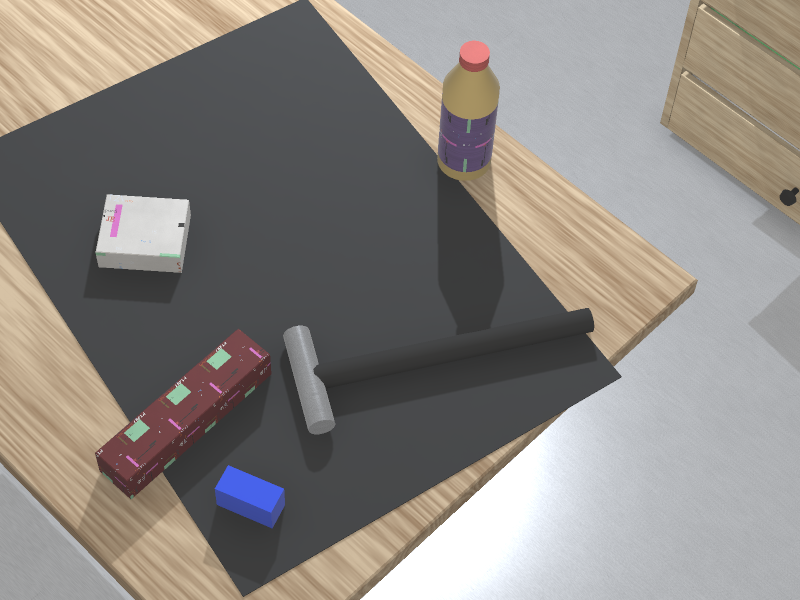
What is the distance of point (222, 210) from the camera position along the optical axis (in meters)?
1.799

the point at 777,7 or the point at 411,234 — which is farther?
the point at 777,7

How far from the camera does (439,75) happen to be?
2908mm

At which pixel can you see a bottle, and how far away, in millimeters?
[468, 114], 1737 millimeters

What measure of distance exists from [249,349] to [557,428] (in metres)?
0.968

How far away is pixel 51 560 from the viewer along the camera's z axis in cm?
240.0

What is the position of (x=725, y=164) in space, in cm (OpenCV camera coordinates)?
(53.1, -22.1, 278.4)

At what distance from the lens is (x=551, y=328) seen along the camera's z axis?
1.703 meters

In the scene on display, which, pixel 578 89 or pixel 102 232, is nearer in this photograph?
pixel 102 232

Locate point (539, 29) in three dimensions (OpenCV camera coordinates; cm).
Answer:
(24.3, -47.1, 297.2)

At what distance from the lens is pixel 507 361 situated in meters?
1.708

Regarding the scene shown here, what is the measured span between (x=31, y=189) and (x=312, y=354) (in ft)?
1.219

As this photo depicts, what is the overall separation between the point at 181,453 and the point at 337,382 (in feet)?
0.544

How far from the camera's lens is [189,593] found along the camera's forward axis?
1564 mm

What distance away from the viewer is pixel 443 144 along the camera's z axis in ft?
5.906

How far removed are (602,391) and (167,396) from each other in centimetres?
108.5

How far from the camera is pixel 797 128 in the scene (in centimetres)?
259.8

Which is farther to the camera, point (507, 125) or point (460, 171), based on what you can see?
point (507, 125)
